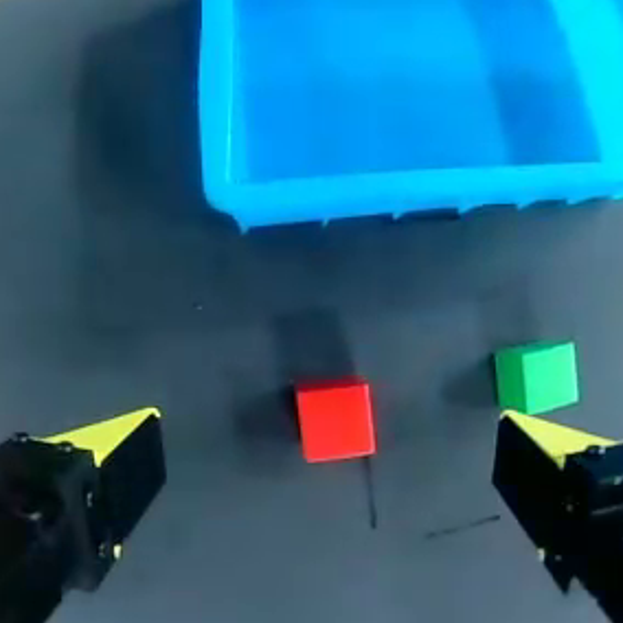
Edge to edge, how wide is the red cube located at 334,409 (cm)? Leave out the unit.
Answer:
2.9
